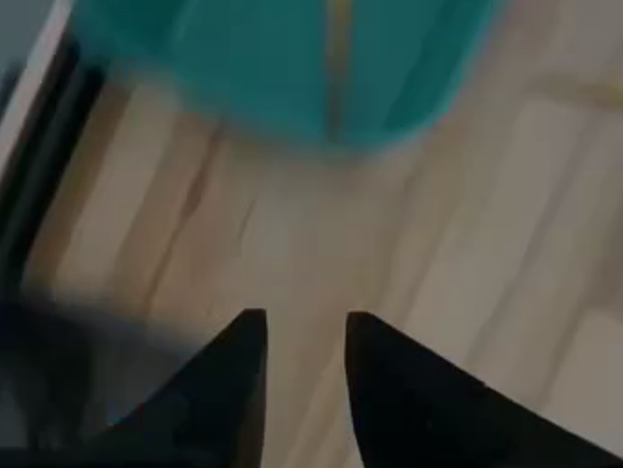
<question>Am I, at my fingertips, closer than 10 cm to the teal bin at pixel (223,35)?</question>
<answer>No</answer>
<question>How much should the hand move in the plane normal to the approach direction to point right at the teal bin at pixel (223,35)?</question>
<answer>Left 3.0 cm and up 5.2 cm</answer>
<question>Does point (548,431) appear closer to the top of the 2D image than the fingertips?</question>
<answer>No</answer>
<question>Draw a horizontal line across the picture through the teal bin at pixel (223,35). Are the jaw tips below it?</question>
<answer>Yes</answer>
